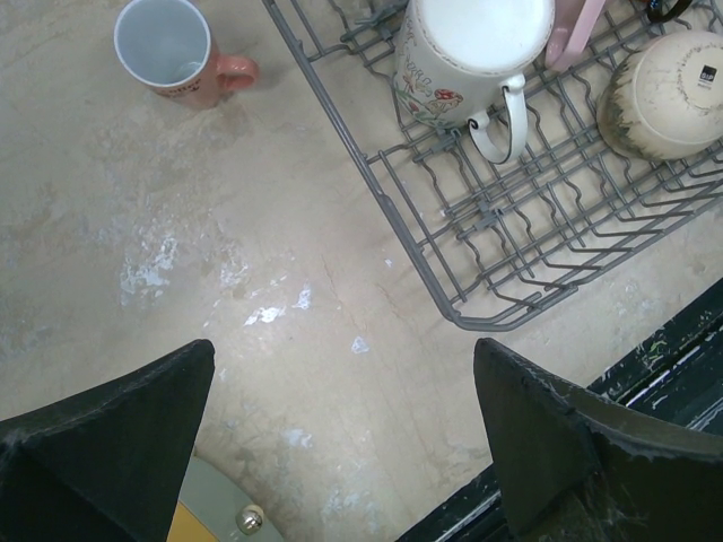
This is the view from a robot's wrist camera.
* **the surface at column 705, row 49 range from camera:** 13 inches
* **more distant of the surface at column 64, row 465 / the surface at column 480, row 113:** The surface at column 480, row 113
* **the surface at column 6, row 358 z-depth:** 16 inches
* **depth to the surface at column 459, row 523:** 17 inches
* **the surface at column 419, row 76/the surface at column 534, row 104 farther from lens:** The surface at column 534, row 104
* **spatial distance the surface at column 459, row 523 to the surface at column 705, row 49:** 19 inches
